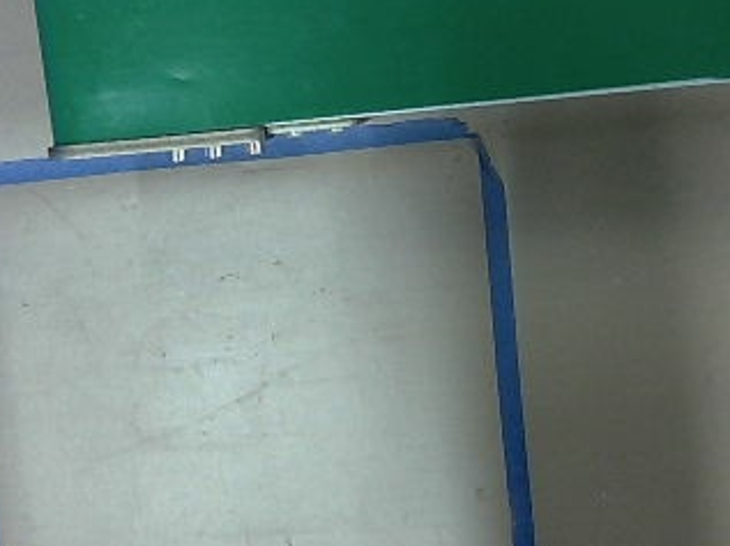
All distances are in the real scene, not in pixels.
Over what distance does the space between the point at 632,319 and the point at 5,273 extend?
0.898 feet

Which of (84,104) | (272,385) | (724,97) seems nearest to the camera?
(84,104)

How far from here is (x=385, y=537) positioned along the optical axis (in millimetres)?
484

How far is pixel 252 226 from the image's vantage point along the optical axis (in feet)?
1.523

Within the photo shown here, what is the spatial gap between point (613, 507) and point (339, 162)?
0.644ft

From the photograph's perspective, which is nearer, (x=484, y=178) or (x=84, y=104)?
(x=84, y=104)

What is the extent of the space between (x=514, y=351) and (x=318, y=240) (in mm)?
98

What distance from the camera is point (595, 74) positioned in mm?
381

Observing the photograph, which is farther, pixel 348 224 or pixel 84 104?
pixel 348 224

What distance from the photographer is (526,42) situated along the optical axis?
381 millimetres

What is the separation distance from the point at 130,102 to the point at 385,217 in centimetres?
12.3

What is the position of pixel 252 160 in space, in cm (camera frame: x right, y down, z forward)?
(-4.8, -4.8, 45.9)

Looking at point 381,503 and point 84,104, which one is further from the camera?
point 381,503

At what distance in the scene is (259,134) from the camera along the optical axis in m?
0.390

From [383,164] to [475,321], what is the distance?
7.9 centimetres

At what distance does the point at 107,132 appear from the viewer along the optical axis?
0.394 meters

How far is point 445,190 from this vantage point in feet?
1.503

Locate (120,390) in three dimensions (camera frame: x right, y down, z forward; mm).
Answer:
(-107, 52, 478)

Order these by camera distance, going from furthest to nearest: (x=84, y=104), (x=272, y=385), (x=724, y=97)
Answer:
(x=272, y=385)
(x=724, y=97)
(x=84, y=104)

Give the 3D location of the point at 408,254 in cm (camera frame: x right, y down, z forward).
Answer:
(1.9, -0.8, 46.3)

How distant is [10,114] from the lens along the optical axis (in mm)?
461

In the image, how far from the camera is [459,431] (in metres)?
0.475

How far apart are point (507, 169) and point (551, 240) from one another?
0.036 meters
